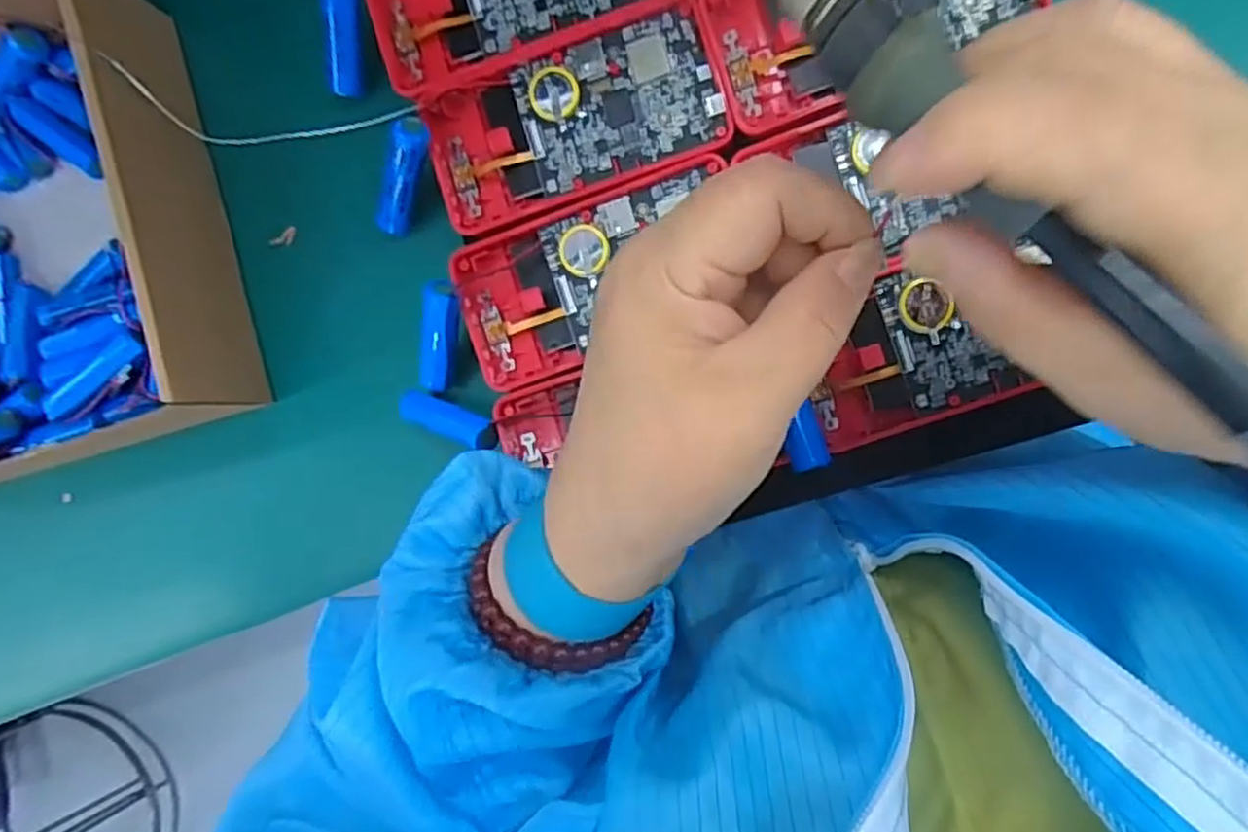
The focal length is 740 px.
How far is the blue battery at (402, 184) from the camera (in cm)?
31.4
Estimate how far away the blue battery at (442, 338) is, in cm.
31.3
